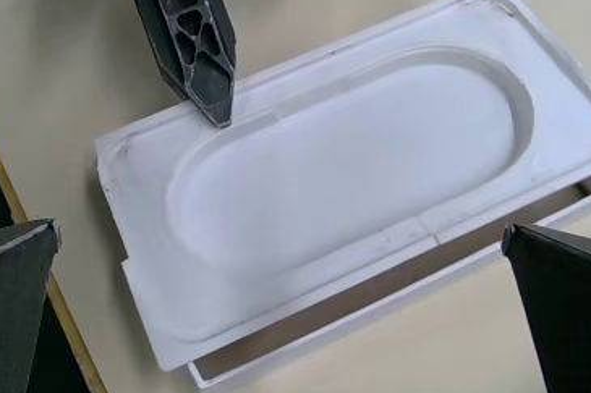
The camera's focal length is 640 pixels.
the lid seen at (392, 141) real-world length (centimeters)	17.1
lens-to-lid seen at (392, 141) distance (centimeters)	22.3
